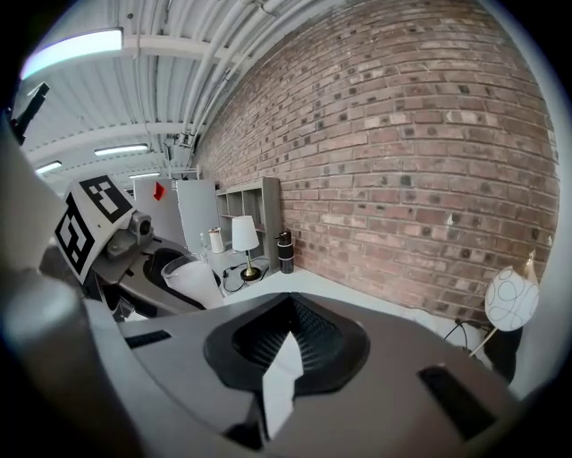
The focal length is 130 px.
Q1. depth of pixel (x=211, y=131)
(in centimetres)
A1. 170.4 cm

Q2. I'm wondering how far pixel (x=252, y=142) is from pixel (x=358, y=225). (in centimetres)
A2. 99.9 cm

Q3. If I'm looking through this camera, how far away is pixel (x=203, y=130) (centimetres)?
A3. 205.9 cm

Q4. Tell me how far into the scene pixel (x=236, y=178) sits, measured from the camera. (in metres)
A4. 1.269 m

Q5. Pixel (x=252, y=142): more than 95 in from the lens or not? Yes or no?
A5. no

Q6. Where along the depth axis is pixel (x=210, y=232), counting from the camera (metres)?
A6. 1.111 m

